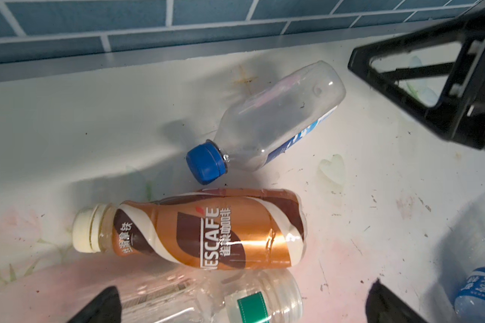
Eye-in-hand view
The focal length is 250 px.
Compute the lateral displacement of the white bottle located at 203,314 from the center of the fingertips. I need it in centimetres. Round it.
3 left
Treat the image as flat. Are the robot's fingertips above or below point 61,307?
above
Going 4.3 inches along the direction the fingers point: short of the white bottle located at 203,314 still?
nope
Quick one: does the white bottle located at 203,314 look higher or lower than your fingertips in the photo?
lower
